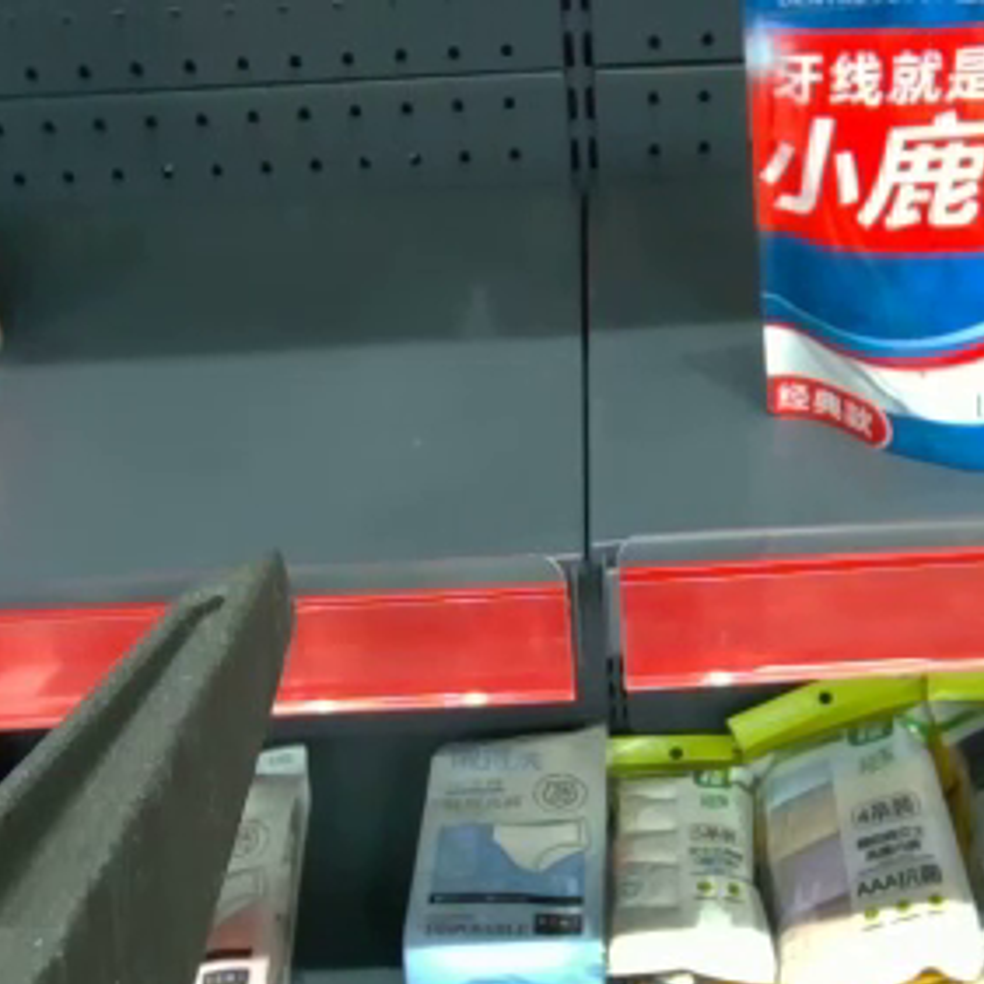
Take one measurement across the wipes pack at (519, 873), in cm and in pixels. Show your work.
Physical size ~ 11.5 cm
Edges: (415, 872), (601, 875)
Size in pixels = sqrt((601 - 415)**2 + (875 - 872)**2) = 186 px
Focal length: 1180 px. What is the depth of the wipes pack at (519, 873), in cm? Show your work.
Distance = focal length * physical size / size in pixels = 1180 * 11.5 / 186 = 73.0 cm
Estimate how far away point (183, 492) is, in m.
0.407
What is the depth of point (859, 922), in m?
0.671
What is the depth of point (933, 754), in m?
0.746
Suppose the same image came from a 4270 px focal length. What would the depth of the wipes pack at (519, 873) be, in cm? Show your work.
Distance = focal length * physical size / size in pixels = 4270 * 11.5 / 186 = 264.0 cm
